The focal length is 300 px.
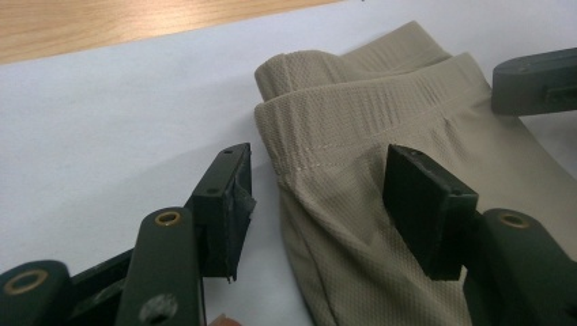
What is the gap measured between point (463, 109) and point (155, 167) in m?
0.146

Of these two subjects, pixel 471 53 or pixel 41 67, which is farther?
pixel 471 53

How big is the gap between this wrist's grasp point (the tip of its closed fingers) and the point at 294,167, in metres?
0.021

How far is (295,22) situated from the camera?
0.168 meters

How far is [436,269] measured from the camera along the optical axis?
0.237 ft

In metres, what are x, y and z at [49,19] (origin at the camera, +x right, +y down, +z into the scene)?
(-0.128, -0.077, 0.157)

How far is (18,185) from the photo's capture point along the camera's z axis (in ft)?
0.319

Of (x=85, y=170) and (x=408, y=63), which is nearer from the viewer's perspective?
(x=85, y=170)

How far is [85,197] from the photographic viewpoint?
0.328 ft

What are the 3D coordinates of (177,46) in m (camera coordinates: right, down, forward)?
(-0.053, -0.056, 0.141)

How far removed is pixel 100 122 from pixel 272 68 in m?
0.073

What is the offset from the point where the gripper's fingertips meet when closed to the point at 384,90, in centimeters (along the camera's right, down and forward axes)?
(2.8, -3.1, 0.5)

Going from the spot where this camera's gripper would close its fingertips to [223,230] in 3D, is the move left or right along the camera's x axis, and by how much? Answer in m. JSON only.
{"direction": "left", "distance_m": 0.025}

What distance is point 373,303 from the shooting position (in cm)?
9.0

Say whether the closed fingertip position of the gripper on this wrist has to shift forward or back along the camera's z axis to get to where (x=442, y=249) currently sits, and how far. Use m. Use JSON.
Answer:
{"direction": "back", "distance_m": 0.041}

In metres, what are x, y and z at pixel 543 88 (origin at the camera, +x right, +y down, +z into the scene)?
(0.109, -0.032, 0.125)

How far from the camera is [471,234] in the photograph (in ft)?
0.219

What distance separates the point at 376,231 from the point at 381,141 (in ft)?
0.111

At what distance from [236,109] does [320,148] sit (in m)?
0.052

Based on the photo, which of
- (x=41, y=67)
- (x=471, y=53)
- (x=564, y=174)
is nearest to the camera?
(x=41, y=67)

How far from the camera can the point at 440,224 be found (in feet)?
0.227

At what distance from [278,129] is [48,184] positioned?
8.1 centimetres

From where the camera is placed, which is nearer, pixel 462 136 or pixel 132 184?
pixel 132 184

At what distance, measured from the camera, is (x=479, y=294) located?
61mm

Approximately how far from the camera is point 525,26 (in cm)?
22.7

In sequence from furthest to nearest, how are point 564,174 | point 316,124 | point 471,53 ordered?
point 471,53
point 564,174
point 316,124

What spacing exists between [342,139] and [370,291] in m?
0.049
